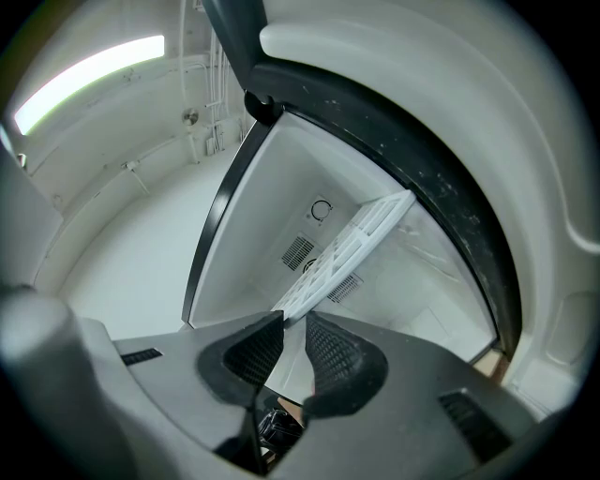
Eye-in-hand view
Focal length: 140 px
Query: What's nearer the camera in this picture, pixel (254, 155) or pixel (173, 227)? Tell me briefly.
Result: Pixel (254, 155), I think.
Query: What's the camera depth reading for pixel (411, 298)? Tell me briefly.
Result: 0.294m from the camera.
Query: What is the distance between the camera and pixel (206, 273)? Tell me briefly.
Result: 0.167m or so.
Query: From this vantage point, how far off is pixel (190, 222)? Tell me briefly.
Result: Looks like 1.234m.
